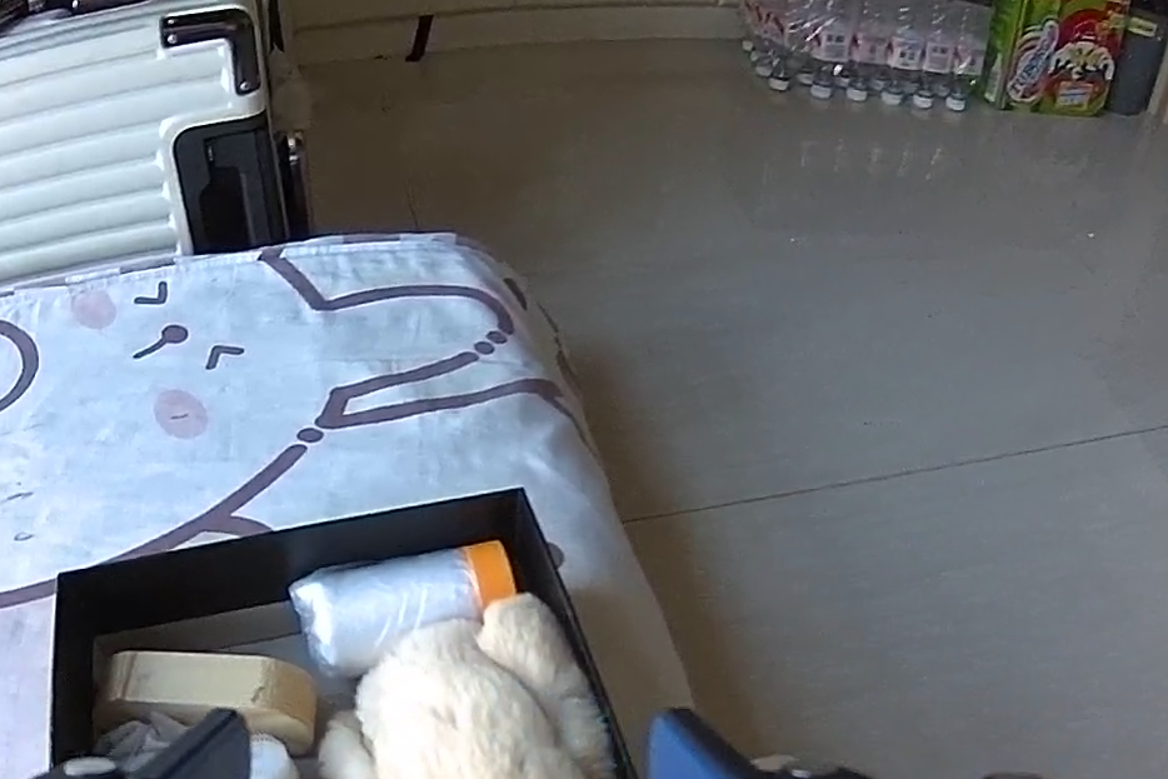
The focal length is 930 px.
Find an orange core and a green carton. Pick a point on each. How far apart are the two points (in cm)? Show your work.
Orange core: pixel (388, 605), depth ~ 36.7 cm
Green carton: pixel (1058, 29), depth ~ 116.3 cm
Gap in the image plane ~ 130.8 cm
Depth gap = 116.3 - 36.7 = 79.6 cm
Distance = sqrt(gap in the image plane**2 + depth gap**2) = sqrt(130.8**2 + 79.6**2) = 153.1 cm
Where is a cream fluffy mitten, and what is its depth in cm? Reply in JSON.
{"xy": [489, 754], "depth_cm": 29.3}
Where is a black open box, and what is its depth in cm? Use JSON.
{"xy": [293, 544], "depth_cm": 37.5}
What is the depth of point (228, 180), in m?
0.608
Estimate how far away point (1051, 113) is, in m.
1.279
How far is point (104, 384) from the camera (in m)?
0.544
